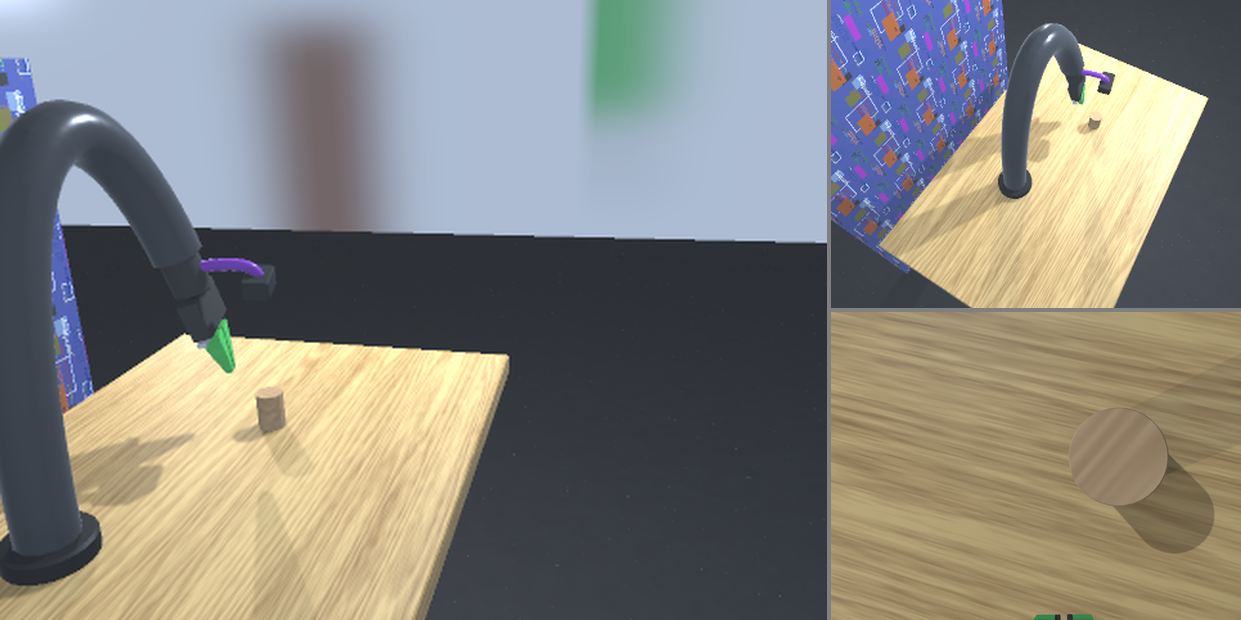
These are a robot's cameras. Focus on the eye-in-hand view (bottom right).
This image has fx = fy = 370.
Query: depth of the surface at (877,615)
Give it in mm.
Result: 199 millimetres
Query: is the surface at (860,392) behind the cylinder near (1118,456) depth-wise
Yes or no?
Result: yes
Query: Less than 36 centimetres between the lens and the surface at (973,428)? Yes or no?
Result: yes
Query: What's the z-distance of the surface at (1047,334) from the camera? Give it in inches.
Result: 6.9 inches
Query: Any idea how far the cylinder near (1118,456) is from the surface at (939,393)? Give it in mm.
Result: 103 millimetres
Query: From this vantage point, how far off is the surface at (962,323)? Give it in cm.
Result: 18.3 centimetres
